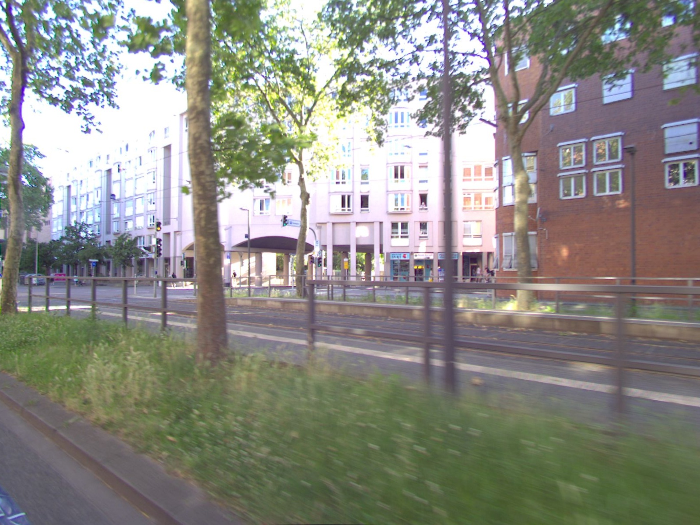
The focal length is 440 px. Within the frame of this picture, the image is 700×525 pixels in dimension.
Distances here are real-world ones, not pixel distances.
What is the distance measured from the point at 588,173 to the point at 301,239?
1731cm

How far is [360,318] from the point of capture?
1395 centimetres

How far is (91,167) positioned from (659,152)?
249ft

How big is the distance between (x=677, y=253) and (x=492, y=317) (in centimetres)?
1713

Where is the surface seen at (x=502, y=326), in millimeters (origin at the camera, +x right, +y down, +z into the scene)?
(4009, 1645, 11736)

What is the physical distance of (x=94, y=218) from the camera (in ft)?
223

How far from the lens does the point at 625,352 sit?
320 inches

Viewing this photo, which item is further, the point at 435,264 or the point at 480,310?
the point at 435,264

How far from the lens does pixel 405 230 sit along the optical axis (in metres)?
43.8

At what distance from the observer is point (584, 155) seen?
2950 cm

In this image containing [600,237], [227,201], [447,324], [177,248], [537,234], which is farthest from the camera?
[177,248]

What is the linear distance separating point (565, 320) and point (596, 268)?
16.9 m

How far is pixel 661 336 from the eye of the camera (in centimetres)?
983

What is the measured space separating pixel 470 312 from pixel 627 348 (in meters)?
4.35

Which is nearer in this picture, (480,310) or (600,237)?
(480,310)

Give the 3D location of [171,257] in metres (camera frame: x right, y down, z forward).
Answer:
(-21.83, -0.64, 52.35)

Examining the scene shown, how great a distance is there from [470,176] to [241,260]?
2548 cm

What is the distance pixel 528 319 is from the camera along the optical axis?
1152cm

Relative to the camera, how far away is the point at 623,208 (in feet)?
81.2

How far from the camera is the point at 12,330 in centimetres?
865

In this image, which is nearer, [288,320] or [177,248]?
[288,320]

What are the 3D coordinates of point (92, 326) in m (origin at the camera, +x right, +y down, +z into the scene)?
(-4.91, 1.19, 8.09)

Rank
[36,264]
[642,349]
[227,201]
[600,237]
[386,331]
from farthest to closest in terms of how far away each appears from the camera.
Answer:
[36,264] → [227,201] → [600,237] → [386,331] → [642,349]
